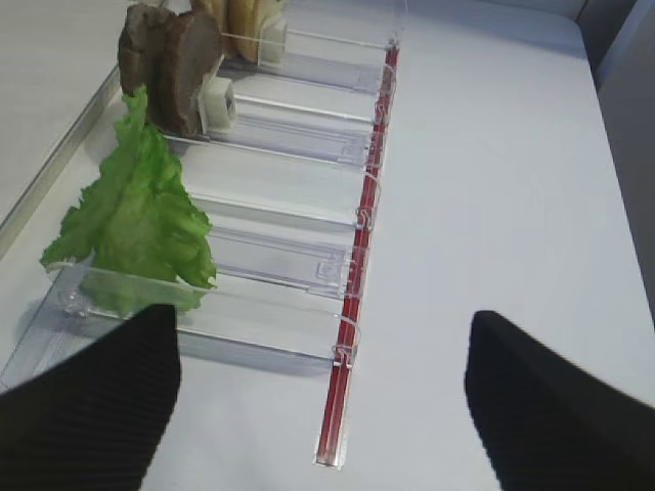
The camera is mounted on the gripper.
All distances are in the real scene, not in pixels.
Question: Calculate the distance from pixel (98,161) to pixel (517,331).
Answer: ~36 cm

Question: Calculate the distance from pixel (192,449) to pixel (482,331).
Answer: ~21 cm

Question: Calculate the distance from pixel (298,112) to pixel (48,402).
Answer: ~38 cm

Question: How much more distant from the viewpoint is pixel (632,97) than pixel (192,449)?
Answer: Pixel (632,97) is farther by 24 cm.

Question: How far into the scene is pixel (48,402), counting from the camera?
Answer: Its depth is about 7 cm.

Question: Checking: how far is pixel (298,112) from my camera right now?
Answer: Pixel (298,112) sits about 43 cm away.

